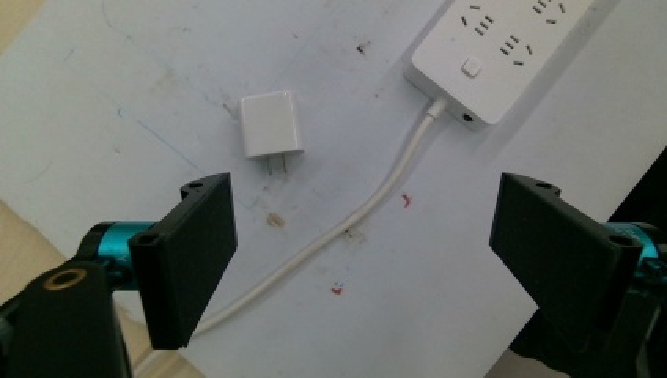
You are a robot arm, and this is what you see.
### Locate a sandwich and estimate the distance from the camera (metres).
not found

### Tell me how far into the scene the spot at pixel (379,147) sits, measured from the camera. I need it in metres.
0.293 m

### From the camera, how far is the spot at pixel (294,167)? I need it in metres.
0.294 m

### Point to an adapter, then give the depth in metres.
(269,123), 0.271 m

